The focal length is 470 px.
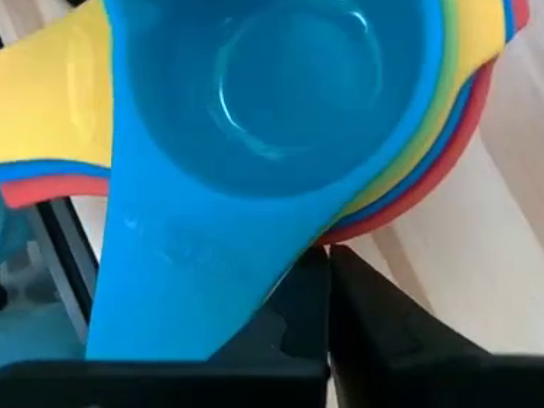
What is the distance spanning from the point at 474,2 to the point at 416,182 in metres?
0.04

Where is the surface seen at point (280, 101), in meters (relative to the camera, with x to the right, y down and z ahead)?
(0.002, -0.024, 0.108)

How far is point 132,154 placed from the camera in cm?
9.9

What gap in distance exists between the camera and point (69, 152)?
11.3 centimetres

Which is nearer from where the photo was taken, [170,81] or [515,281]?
[170,81]

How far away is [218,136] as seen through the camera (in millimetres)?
107

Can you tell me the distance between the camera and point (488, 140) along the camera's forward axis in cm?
14.0

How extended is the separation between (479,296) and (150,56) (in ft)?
0.38

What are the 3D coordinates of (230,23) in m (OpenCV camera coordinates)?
(-0.010, -0.042, 0.106)

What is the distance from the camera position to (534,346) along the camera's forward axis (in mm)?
138

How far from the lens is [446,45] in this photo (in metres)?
0.08

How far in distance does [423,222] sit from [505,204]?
0.03m

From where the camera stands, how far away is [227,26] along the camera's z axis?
0.347 ft

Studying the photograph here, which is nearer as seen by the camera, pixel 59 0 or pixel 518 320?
pixel 518 320

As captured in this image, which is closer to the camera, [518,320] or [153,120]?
[153,120]

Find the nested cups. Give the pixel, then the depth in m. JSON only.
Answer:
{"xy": [287, 84], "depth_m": 0.107}

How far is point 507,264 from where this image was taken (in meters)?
0.14

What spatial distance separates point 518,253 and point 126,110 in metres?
0.12
